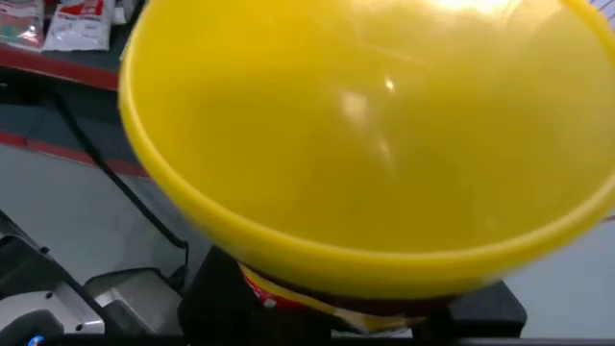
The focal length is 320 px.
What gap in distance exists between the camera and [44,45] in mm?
652

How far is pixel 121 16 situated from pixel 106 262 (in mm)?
716

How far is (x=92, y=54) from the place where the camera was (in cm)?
64.9

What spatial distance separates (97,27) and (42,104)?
2.033ft

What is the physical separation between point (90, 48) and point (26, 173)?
700 millimetres

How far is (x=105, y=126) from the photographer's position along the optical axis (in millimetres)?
1029

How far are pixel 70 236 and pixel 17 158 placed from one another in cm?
36.2

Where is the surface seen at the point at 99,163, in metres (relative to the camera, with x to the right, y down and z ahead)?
(-0.668, -0.033, 1.008)

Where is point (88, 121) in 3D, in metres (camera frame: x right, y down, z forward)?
(-0.721, -0.173, 1.036)

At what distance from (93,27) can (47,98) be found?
0.613 metres

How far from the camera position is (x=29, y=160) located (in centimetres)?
107.4

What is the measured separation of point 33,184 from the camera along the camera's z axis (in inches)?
41.32

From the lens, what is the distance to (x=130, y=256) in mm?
974

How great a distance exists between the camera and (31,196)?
3.397 feet

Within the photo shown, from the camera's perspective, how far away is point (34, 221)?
1.011 meters

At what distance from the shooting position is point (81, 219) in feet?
3.311

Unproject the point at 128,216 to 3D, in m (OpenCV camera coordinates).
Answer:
(-0.574, 0.136, 1.007)

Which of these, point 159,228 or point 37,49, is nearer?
point 37,49

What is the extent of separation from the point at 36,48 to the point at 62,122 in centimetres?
45.9

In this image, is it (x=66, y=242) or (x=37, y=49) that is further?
(x=66, y=242)

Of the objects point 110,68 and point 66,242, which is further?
point 66,242
